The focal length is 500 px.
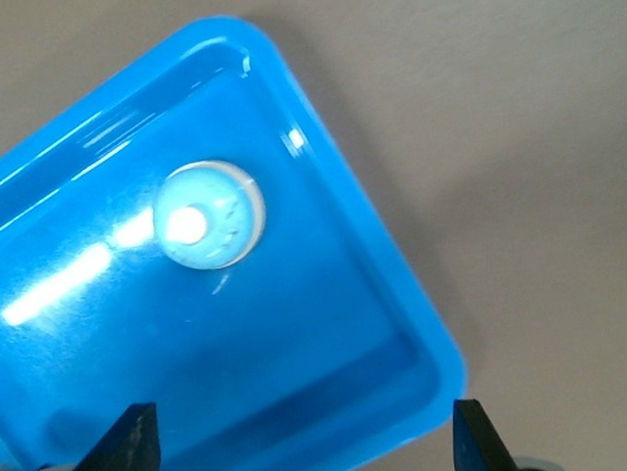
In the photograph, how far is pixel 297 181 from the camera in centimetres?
30.2

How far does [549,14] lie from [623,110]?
6.8cm

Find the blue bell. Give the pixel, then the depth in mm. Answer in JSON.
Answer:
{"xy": [210, 216], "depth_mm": 272}

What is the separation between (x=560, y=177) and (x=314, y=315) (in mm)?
168

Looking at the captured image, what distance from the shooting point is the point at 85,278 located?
0.330 m

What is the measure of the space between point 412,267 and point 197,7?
19.9cm

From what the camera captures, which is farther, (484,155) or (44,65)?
(44,65)

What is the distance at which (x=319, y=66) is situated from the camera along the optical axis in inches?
11.37

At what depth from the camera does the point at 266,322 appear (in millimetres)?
320

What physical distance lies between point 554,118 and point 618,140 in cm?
3.8

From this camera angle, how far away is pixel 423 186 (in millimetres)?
294

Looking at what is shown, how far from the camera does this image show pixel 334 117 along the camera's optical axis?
293mm

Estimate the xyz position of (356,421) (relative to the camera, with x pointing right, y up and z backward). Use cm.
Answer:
(2.7, -11.6, -31.5)

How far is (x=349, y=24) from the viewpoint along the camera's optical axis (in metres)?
0.282

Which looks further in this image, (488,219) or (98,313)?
(98,313)

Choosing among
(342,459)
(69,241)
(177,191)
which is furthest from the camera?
(69,241)

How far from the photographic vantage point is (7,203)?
309mm

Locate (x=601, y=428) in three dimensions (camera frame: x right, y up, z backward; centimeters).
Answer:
(18.3, -12.3, -30.9)
